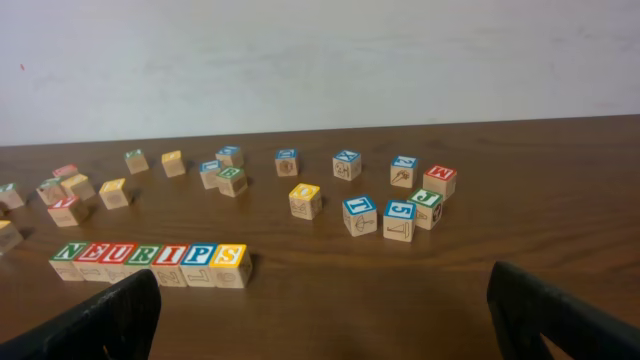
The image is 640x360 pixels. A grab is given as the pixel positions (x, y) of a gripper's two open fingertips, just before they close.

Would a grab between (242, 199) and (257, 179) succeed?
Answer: No

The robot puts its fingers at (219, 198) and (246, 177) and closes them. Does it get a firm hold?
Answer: Yes

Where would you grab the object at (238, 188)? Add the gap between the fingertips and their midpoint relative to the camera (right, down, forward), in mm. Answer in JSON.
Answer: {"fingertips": [[220, 197], [249, 178]], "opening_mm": 55, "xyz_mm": [-116, 13, 465]}

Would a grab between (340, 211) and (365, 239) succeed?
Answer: Yes

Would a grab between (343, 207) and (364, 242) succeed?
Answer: Yes

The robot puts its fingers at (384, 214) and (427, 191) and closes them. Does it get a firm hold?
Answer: No

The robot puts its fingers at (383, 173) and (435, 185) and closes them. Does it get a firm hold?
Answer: No

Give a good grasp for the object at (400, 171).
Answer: [[388, 189], [426, 170]]

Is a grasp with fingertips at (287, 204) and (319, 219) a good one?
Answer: Yes

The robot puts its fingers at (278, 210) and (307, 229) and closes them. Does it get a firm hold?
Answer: No

